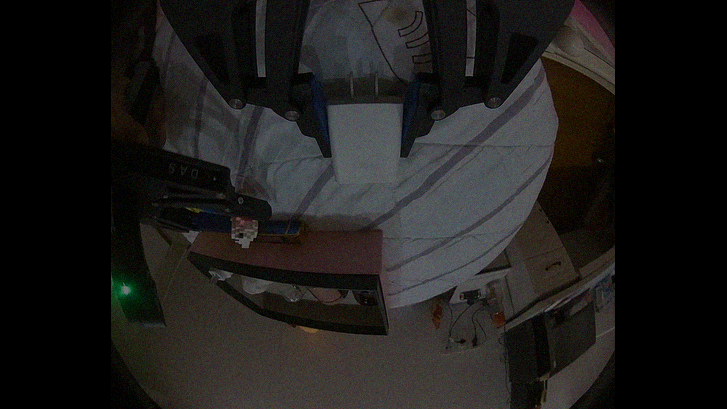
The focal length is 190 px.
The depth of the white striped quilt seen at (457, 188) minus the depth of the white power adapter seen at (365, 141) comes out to 3.9 cm.
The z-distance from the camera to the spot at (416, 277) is 23.7 cm.
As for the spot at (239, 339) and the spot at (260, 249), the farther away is the spot at (239, 339).
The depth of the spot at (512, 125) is 9.5 cm.
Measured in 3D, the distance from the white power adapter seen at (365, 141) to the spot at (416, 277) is 20.2 cm.
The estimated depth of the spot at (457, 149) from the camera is 11.5 cm.
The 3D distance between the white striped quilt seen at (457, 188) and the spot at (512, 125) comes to 6.5 cm.
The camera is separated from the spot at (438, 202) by 14.7 cm.
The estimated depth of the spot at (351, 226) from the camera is 17.7 cm.
